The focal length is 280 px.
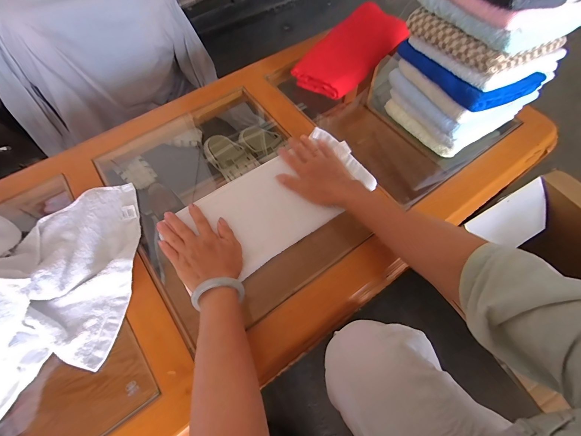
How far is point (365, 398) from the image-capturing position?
318 millimetres

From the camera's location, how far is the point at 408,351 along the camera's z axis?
34.5 centimetres

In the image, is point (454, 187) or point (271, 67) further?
point (271, 67)

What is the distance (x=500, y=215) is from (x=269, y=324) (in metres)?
0.69

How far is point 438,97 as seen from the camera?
0.46m

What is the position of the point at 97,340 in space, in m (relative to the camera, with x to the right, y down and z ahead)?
(-0.271, 0.172, 0.398)

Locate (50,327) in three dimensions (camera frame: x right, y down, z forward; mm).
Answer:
(-330, 150, 390)

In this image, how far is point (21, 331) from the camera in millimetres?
374

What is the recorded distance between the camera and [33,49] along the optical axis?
658mm

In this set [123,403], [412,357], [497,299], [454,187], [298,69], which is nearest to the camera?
[497,299]

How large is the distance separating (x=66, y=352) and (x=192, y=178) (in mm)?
806

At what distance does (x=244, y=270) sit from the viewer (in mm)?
432

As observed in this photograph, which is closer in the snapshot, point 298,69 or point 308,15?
point 298,69

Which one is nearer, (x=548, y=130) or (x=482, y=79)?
(x=482, y=79)

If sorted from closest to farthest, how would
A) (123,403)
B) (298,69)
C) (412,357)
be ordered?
(412,357), (298,69), (123,403)

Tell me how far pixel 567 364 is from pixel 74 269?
0.59 meters

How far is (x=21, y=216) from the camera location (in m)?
1.73

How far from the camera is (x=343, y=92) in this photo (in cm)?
59.0

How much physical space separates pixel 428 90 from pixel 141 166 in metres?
0.88

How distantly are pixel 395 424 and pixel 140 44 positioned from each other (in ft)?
3.37

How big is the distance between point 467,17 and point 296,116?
0.32 metres

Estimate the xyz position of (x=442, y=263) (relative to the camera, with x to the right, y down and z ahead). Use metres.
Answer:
(0.199, 0.060, 0.360)

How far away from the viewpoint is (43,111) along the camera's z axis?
0.80 meters
